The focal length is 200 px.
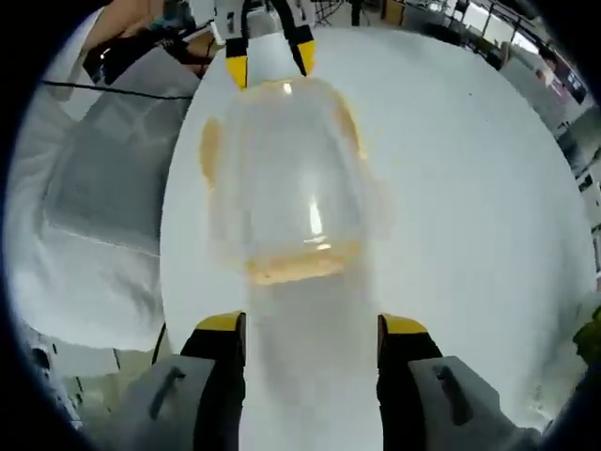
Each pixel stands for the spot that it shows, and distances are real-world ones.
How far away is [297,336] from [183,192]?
0.700 feet

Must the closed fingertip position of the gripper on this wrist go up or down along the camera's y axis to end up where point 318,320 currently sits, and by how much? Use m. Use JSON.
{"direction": "down", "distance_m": 0.023}

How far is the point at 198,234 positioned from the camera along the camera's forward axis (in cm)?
19.4

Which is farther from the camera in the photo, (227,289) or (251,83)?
(251,83)

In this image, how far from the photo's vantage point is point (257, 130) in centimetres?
23.4

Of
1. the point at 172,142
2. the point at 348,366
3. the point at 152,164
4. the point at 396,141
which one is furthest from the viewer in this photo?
the point at 172,142

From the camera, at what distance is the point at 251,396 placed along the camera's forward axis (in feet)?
0.449

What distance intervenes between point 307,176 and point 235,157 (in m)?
0.097

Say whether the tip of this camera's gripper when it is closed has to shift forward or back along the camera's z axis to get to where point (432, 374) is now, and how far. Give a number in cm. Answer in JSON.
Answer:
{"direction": "back", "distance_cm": 8.0}

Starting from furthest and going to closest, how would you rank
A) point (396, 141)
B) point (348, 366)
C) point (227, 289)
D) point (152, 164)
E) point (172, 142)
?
point (172, 142)
point (152, 164)
point (396, 141)
point (227, 289)
point (348, 366)

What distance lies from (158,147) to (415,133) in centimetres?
39.3

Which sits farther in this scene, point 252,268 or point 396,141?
point 396,141

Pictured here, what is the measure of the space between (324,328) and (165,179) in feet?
0.982

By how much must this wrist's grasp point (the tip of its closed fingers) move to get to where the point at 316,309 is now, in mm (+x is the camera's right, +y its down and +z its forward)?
(-3, 13, 34)

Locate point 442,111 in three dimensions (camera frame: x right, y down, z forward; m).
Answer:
(0.220, -0.192, 0.226)

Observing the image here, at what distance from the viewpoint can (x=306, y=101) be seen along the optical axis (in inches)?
9.67

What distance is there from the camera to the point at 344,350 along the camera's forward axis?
5.79 inches

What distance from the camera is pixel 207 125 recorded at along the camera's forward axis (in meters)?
0.254

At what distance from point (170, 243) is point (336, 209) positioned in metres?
0.193

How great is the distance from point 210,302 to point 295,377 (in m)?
0.108

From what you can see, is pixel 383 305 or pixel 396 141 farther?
pixel 396 141

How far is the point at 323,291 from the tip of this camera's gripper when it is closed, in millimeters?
38

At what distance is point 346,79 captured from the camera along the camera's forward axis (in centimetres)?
26.1

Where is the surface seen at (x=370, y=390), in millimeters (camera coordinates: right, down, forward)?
(57, 147, 131)

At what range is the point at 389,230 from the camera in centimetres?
17.7

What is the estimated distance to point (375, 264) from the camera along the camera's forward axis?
0.168 meters

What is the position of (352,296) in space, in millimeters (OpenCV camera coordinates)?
(39, 58, 162)
